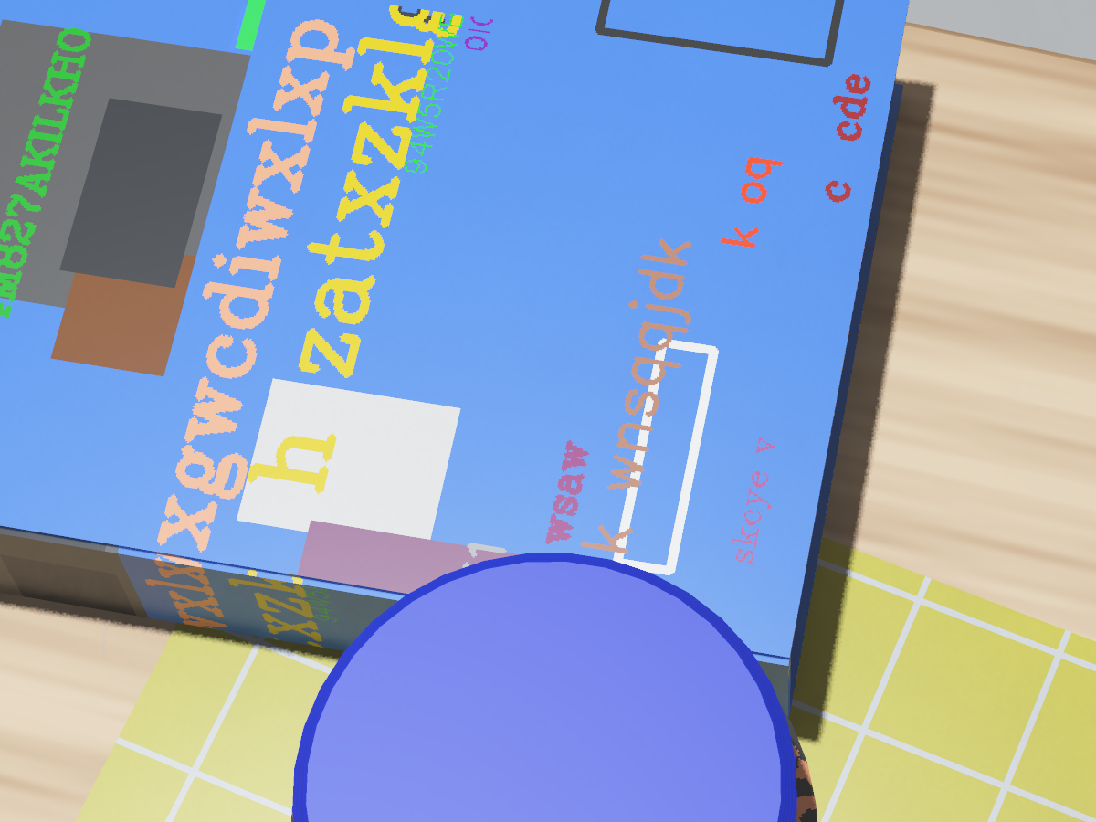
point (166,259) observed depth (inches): 21.1
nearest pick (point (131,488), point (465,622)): point (465,622)
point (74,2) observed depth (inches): 22.0
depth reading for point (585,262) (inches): 20.9
